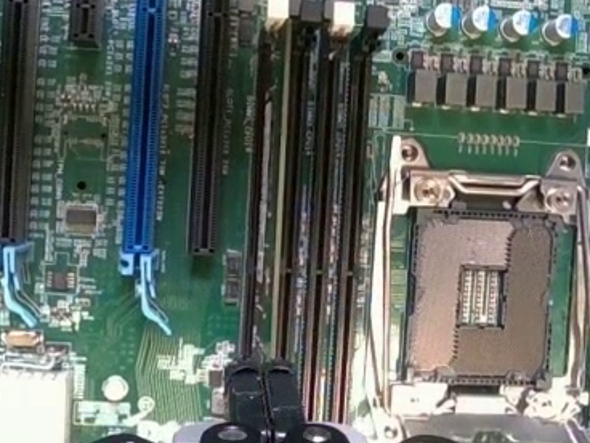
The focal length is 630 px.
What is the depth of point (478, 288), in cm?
21.3
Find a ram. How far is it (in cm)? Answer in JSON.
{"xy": [260, 183], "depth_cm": 20.7}
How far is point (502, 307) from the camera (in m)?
0.213
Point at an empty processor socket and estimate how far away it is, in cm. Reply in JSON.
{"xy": [481, 281], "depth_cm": 21.3}
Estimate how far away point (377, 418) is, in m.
0.211
